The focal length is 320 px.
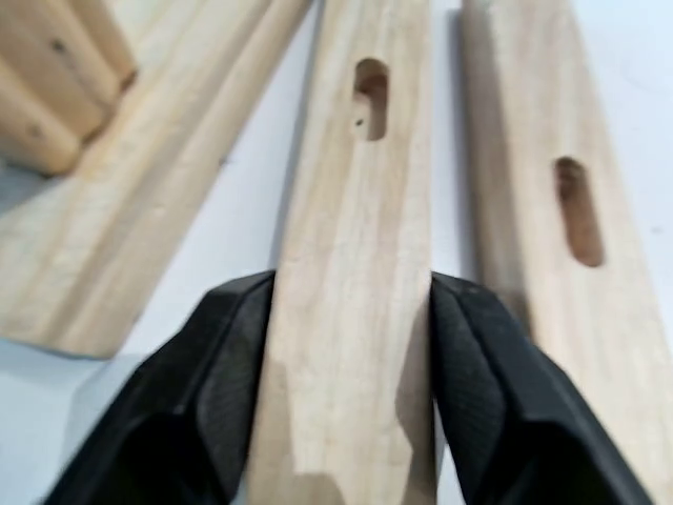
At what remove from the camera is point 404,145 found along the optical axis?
0.10 m

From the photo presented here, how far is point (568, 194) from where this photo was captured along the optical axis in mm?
106

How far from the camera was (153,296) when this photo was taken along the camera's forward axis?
0.329 ft

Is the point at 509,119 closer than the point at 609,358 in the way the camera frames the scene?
No

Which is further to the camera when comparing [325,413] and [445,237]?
[445,237]

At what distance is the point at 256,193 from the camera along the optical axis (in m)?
0.12

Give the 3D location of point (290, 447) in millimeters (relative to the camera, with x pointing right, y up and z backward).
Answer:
(-11, -40, -71)

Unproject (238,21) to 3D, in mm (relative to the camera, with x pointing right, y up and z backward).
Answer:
(-38, 92, -119)

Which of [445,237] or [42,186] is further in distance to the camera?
[445,237]

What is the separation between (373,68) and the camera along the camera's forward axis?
11.8 cm

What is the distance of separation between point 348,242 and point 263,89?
0.283 feet

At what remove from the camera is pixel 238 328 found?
67 millimetres

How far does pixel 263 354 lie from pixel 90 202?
0.06 metres

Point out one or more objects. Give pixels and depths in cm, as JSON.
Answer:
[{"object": "slotted leg", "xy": [359, 253], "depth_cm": 8.9}]

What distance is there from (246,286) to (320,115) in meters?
0.06

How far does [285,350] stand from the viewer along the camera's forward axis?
7.8 cm

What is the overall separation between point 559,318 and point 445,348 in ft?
0.12

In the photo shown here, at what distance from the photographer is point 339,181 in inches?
3.83
